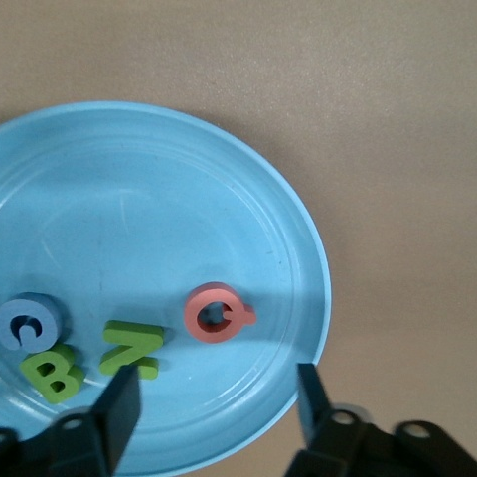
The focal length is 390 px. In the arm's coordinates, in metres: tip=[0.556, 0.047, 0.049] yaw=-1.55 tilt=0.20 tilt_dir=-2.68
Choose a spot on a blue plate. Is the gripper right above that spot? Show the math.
Blue plate: at (106, 208)
Going straight down, the gripper lands at: (214, 329)
Offset right in the picture ≈ -0.051 m
Offset up in the picture ≈ 0.066 m
Picture right, in the arm's axes = (cos(yaw), sin(yaw)) = (cos(-1.55), sin(-1.55)) = (0.021, -1.000)
Picture up, in the arm's axes = (-sin(yaw), cos(yaw)) = (1.000, 0.021)
Move = offset right × picture right + offset up × picture up = -0.051 × (0.021, -1.000) + 0.066 × (1.000, 0.021) = (0.065, 0.052) m
New position = tip + move = (0.556, 0.047) + (0.065, 0.052) = (0.621, 0.099) m
Length of the move = √(0.065² + 0.052²) = 0.083 m
Lined up (within 0.02 m)? 0.083 ≥ 0.02, so no
